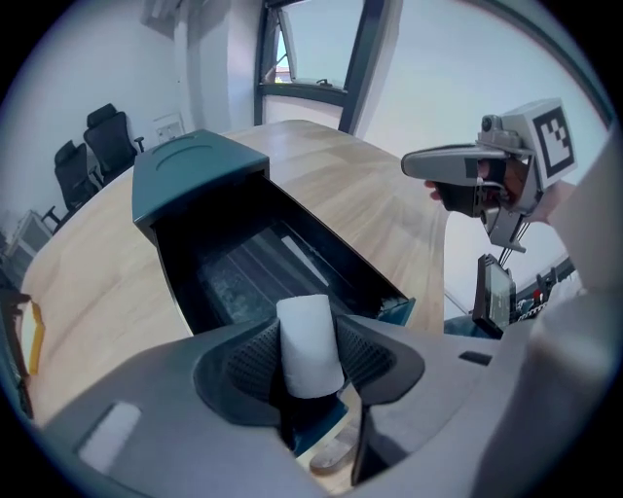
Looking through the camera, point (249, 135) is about 42.6cm away.
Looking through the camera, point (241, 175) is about 17.3cm away.
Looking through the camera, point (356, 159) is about 42.6cm away.
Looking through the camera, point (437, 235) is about 27.9cm away.
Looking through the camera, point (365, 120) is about 70.9cm away.
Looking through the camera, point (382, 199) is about 31.2cm away.
